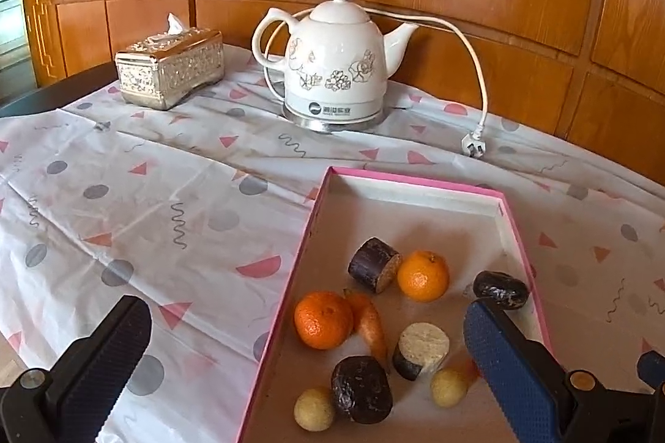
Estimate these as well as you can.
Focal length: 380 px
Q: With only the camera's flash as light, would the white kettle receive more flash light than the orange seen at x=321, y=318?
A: no
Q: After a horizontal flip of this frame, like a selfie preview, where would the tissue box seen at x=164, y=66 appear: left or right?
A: right
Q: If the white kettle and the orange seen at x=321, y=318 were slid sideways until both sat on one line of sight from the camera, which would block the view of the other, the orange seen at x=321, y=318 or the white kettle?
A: the orange
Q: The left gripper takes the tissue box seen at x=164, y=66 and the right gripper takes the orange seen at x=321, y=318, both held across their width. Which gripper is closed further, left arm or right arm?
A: right arm
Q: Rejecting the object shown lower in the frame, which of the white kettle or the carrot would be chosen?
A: the white kettle
